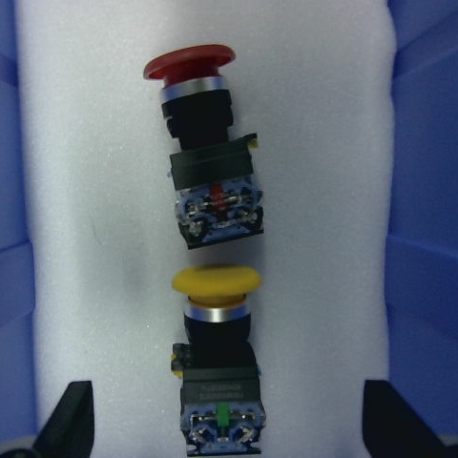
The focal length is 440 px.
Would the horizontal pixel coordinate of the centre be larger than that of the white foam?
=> no
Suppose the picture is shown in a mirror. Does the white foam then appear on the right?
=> no
